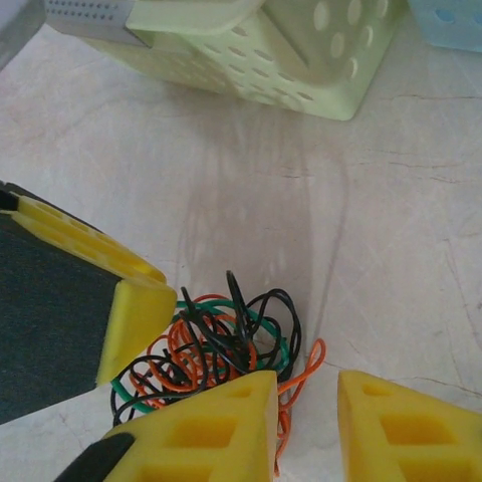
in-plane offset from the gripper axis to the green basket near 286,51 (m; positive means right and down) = -0.007, -0.072
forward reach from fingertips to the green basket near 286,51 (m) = 0.077
